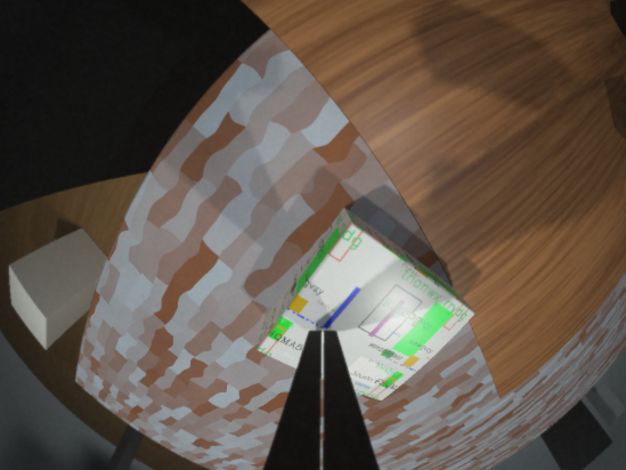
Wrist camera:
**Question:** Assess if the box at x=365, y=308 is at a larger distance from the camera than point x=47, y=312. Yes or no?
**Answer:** no

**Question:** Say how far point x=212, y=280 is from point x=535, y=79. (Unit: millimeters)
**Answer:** 221 millimeters

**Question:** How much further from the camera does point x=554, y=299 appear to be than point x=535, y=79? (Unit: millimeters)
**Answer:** 44 millimeters

